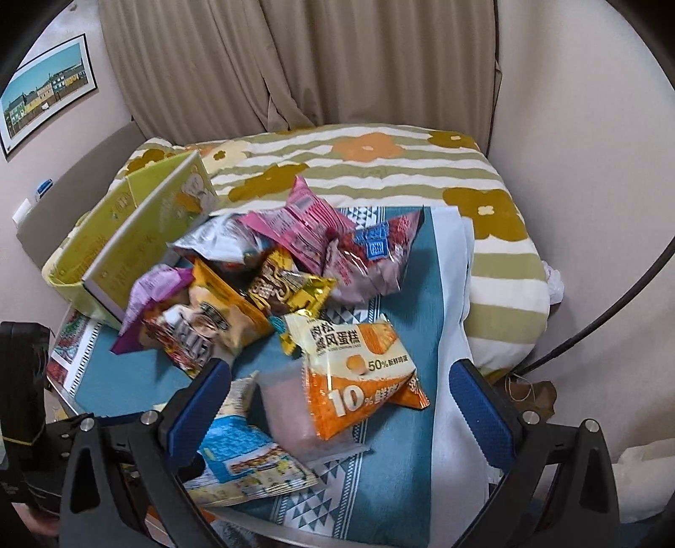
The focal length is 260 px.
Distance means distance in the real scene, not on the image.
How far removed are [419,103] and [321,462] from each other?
142.6cm

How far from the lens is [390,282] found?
225mm

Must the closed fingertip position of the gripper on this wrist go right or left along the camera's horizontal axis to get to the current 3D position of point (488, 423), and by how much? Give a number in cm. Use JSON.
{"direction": "right", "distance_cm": 5.0}

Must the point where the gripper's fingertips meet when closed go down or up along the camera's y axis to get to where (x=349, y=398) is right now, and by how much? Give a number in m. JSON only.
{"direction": "down", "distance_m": 0.035}

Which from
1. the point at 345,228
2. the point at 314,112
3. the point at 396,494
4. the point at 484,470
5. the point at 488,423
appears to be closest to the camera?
the point at 488,423

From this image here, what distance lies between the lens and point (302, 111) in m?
1.103

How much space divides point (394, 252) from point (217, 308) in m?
0.168

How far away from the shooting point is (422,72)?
87.7cm

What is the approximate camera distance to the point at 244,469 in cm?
14.6

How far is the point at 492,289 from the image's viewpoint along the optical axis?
0.466 metres

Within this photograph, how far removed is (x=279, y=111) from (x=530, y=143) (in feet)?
3.894

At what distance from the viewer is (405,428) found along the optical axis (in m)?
0.195

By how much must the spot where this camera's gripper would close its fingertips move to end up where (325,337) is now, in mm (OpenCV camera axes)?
(-11, -2, 54)

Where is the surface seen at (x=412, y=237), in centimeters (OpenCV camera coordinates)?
(7.2, -5.1, 24.7)

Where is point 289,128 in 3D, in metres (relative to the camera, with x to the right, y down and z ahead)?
(-0.267, -0.863, 1.188)

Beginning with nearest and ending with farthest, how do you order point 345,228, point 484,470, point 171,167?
point 484,470 → point 345,228 → point 171,167

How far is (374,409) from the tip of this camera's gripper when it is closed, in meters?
0.069

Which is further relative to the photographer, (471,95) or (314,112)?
(314,112)

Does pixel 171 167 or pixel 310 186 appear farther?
pixel 310 186

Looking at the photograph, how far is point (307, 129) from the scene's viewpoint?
1072mm

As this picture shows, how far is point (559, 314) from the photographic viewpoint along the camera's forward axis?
1.806 ft

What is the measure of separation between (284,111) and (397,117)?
0.580 metres

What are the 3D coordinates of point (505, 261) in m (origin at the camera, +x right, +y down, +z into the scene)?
(0.372, -0.063, 0.498)

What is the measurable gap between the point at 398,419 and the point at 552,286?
647 millimetres

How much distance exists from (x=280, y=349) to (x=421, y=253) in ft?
0.674

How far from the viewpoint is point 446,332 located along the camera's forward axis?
219 mm
